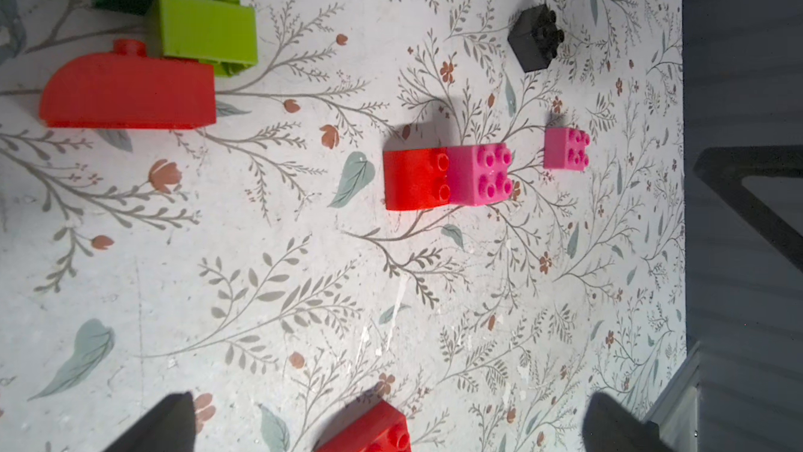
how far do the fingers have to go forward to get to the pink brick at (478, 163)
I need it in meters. 0.140 meters from the fingertips.
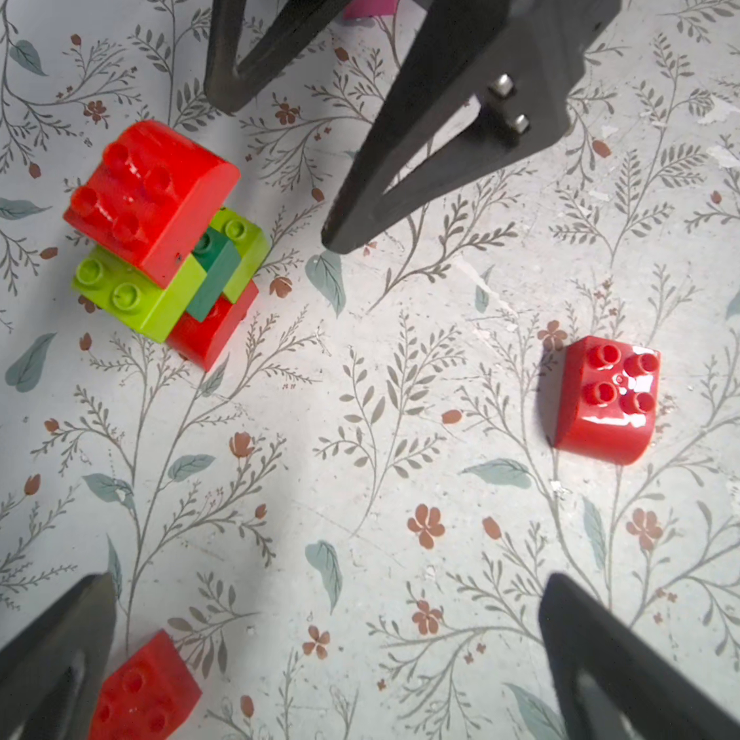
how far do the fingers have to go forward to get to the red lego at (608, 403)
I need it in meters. 0.094 meters from the fingertips.
